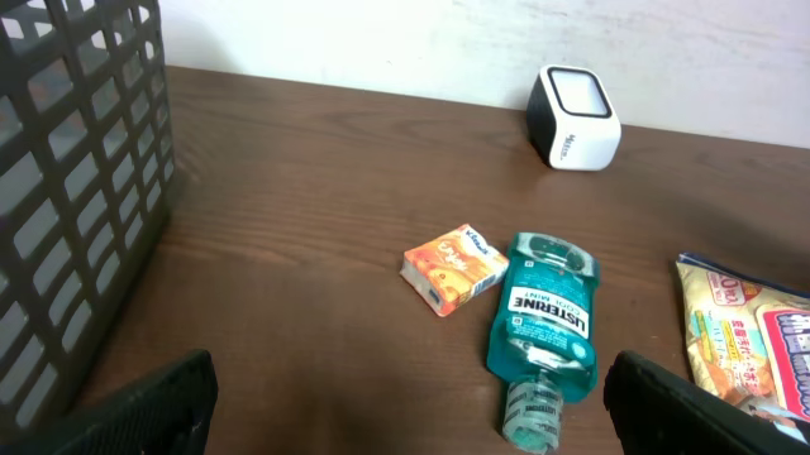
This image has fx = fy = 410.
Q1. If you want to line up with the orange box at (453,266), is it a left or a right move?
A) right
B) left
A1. A

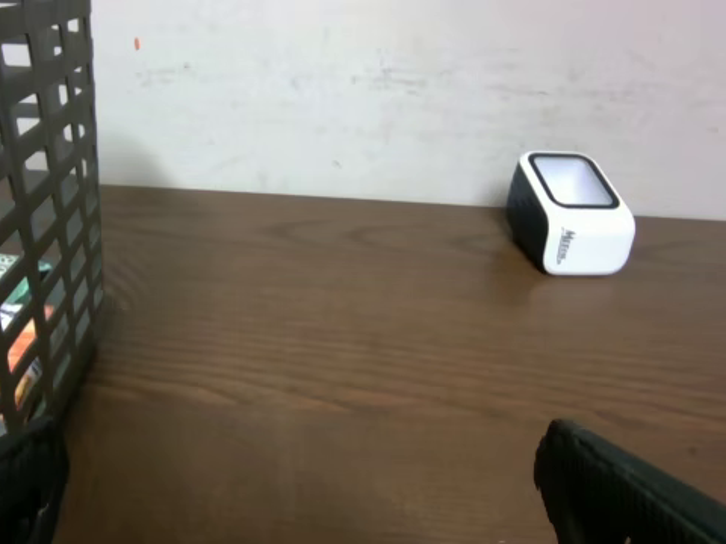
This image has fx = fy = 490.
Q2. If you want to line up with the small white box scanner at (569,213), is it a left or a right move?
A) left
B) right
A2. B

